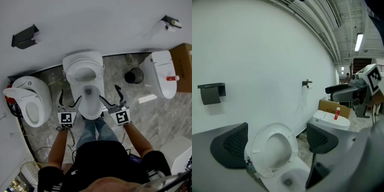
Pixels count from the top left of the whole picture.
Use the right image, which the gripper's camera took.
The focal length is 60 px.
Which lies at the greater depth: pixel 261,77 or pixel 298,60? pixel 298,60
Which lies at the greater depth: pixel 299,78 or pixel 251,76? pixel 299,78
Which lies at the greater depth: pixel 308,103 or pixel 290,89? pixel 308,103
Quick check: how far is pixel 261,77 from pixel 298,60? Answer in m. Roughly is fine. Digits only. 0.63
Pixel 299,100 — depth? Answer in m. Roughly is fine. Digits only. 0.95
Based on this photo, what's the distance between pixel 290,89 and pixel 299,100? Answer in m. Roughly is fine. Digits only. 0.26
